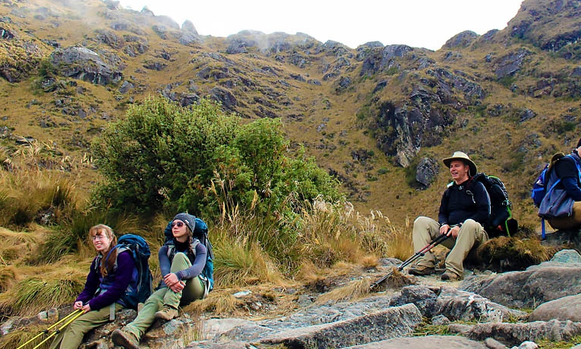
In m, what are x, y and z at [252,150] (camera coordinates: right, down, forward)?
(-0.76, -0.49, 8.61)

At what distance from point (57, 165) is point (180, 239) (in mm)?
5275

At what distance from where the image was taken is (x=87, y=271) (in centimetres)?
536

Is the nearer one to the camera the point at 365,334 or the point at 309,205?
the point at 365,334

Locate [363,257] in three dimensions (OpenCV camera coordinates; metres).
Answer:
(1.09, 1.23, 6.13)

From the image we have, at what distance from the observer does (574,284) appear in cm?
286

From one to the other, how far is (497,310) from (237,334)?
1938 mm

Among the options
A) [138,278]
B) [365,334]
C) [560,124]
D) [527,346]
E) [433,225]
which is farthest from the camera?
[560,124]

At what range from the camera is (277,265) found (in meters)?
5.98

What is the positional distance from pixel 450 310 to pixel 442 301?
0.16 metres

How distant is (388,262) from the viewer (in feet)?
20.3

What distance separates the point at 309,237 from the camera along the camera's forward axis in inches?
263

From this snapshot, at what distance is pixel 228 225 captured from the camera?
6.28 metres

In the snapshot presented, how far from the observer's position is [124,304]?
14.6 ft

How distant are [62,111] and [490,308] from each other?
282 ft

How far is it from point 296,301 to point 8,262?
4209 mm

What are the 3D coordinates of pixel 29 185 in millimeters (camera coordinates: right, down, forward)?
(-4680, 199, 7858)

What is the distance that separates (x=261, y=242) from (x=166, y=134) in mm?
3295

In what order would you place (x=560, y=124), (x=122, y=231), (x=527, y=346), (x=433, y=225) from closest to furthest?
(x=527, y=346), (x=433, y=225), (x=122, y=231), (x=560, y=124)

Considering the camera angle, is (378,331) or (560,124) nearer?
(378,331)

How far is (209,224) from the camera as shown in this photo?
654 cm

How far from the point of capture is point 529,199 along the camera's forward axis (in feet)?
198
